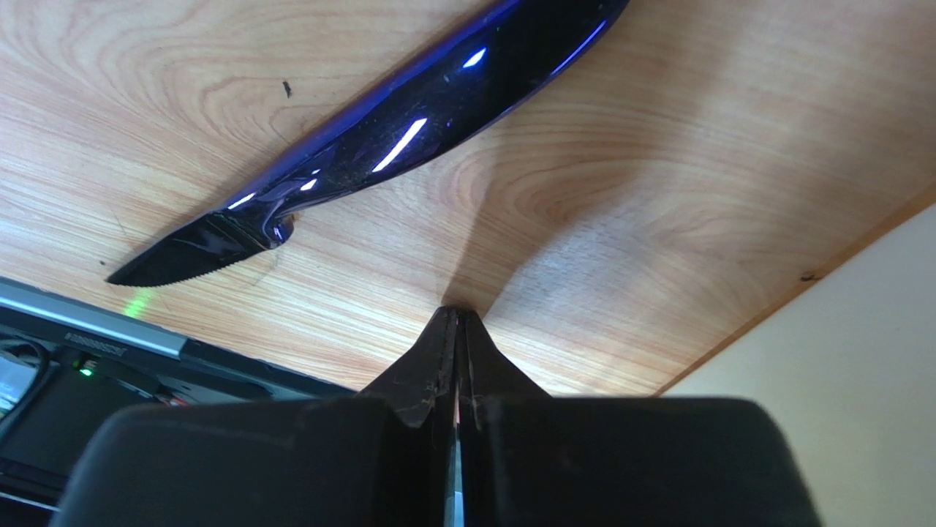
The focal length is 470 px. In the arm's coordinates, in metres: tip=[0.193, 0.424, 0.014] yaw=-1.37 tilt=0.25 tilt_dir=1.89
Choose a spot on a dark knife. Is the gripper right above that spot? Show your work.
Dark knife: at (505, 53)
Where the gripper would land: (460, 314)
Gap right in the image ≈ 0.010 m
Gap up in the image ≈ 0.090 m
Image right, in the arm's axes = (cos(yaw), sin(yaw)) = (cos(-1.37), sin(-1.37)) = (0.199, -0.980)
Image up, in the arm's axes = (-sin(yaw), cos(yaw)) = (0.980, 0.199)
Move = gap right × image right + gap up × image up = 0.010 × (0.199, -0.980) + 0.090 × (0.980, 0.199) = (0.090, 0.008) m
Goal = tip + move = (0.193, 0.424) + (0.090, 0.008) = (0.283, 0.432) m
Distance to move = √(0.090² + 0.008²) = 0.090 m
Lined up (within 0.02 m)? 0.090 ≥ 0.02, so no
